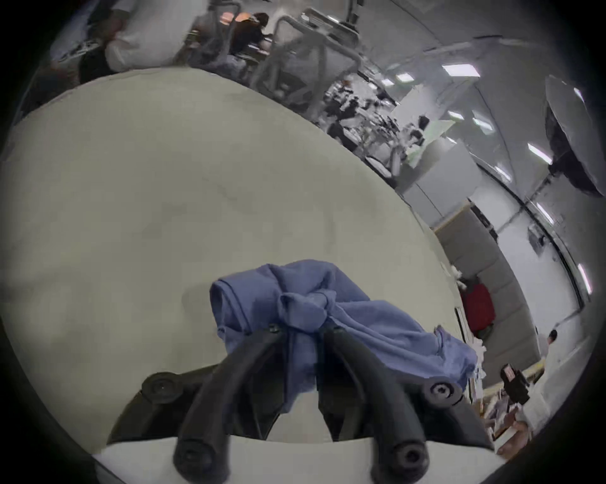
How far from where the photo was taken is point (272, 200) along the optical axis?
252 mm

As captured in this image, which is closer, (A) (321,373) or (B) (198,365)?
(A) (321,373)

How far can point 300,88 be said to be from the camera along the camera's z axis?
0.77 m

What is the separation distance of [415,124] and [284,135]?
3.04 metres

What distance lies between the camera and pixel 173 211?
0.500ft

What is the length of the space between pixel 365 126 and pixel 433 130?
1519mm

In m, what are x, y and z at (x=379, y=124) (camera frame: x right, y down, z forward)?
(1.452, -2.263, 2.782)

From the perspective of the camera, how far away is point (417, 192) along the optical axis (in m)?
2.78

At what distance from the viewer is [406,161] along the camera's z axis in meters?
2.73

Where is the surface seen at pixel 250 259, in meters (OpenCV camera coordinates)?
(-0.054, 0.018, 0.177)

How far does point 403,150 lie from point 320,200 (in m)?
2.97

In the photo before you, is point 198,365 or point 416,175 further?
point 416,175

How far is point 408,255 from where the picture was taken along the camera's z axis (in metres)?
0.46

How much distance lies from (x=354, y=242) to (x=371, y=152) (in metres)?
3.80

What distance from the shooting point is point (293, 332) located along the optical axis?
94mm

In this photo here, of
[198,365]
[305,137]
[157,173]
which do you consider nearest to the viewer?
[198,365]

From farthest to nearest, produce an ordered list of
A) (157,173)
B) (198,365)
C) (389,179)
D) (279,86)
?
(389,179), (279,86), (157,173), (198,365)

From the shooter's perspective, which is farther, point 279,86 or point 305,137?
point 279,86

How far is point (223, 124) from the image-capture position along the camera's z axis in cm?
31.2

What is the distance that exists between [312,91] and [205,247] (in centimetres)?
111.1

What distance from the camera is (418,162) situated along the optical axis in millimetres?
2851

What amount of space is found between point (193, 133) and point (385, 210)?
0.58 metres

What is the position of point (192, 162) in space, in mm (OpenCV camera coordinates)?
(-154, -110, 202)
